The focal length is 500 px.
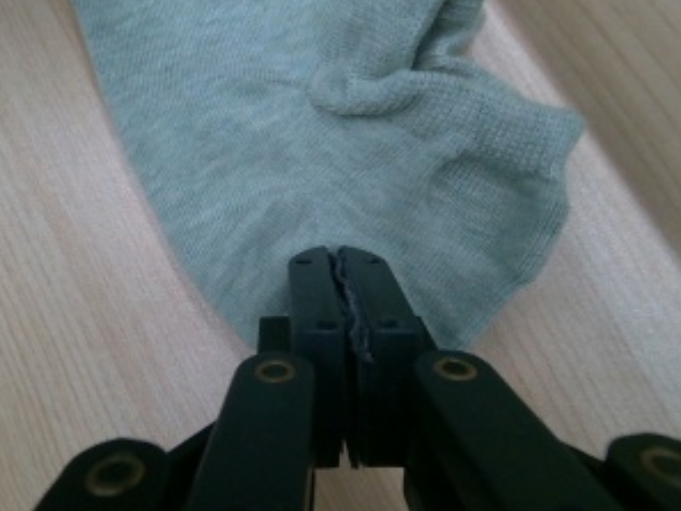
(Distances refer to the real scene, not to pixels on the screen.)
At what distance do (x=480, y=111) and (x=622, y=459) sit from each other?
0.189 feet

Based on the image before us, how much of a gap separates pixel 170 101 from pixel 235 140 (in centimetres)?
1.8

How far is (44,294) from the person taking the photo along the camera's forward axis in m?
0.12

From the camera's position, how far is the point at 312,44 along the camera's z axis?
0.11 metres

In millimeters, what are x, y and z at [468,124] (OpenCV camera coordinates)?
(22, -23, 91)

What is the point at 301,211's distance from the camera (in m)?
0.10

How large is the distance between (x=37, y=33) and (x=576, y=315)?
0.478 feet

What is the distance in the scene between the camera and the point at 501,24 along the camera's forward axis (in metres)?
0.12

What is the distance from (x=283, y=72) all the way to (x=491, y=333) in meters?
0.07

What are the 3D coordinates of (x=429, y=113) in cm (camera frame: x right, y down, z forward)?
(1.6, -2.7, 9.5)

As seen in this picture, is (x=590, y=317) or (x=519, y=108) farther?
(x=590, y=317)

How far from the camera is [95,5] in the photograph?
0.11m

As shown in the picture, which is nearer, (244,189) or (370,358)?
(370,358)

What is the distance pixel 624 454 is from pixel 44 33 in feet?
0.48

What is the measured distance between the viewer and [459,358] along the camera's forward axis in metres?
0.07

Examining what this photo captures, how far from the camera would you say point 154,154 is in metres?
0.11

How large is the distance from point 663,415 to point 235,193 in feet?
0.34

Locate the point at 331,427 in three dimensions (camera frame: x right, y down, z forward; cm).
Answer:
(-0.1, 2.4, 7.1)

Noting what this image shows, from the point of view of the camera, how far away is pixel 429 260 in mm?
99

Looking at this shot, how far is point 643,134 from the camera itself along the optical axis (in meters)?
0.12

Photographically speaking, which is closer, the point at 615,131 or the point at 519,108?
the point at 519,108
